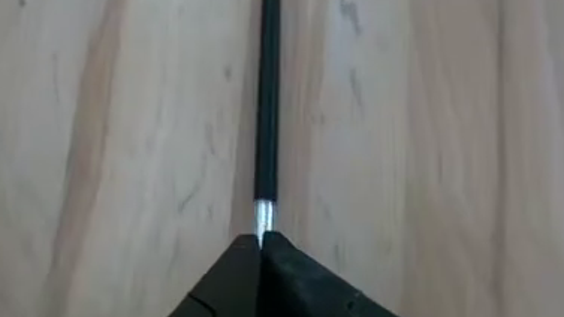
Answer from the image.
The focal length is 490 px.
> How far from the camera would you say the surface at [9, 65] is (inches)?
approximately 5.3in
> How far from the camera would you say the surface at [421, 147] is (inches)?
approximately 5.5in
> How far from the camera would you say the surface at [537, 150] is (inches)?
approximately 5.6in
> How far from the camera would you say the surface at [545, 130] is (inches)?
approximately 5.6in
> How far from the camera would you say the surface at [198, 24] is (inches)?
approximately 5.6in
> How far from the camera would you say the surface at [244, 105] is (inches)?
approximately 5.4in
